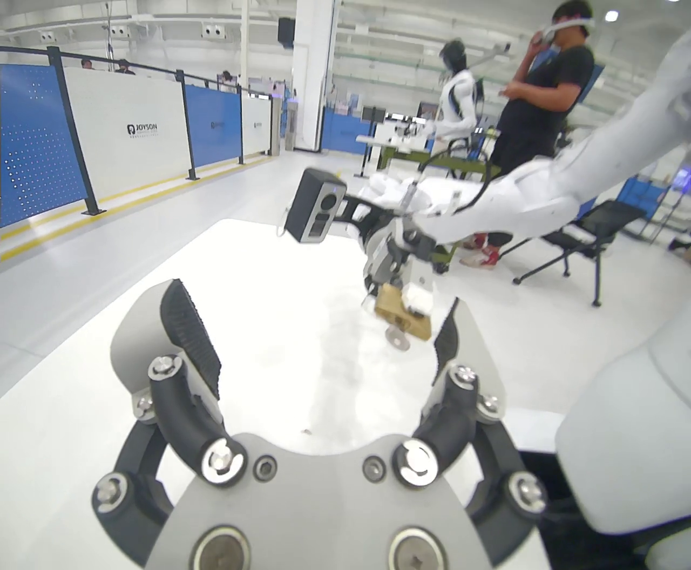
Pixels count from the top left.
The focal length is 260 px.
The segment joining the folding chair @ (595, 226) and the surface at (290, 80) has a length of 197.8 in.
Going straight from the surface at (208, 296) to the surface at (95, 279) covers 55.4 in.
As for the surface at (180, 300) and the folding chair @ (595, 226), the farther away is the folding chair @ (595, 226).
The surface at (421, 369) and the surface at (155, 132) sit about 122.8 in from each other.
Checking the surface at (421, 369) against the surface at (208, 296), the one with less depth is the surface at (421, 369).
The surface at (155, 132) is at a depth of 93.3 in.
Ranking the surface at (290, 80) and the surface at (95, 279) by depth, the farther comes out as the surface at (290, 80).
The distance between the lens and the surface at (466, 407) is 2.9 in.
